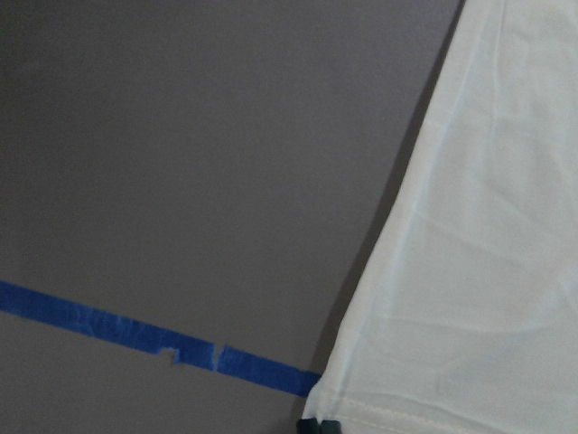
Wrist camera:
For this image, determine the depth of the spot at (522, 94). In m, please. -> About 0.162 metres.
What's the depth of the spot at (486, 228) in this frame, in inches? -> About 6.4 inches.
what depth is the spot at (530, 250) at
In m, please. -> About 0.166 metres.
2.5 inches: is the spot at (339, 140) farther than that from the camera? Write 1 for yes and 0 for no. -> 1
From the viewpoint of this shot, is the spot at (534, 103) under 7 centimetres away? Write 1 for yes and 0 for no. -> 0
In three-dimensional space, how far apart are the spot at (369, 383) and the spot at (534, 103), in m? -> About 0.126 metres.
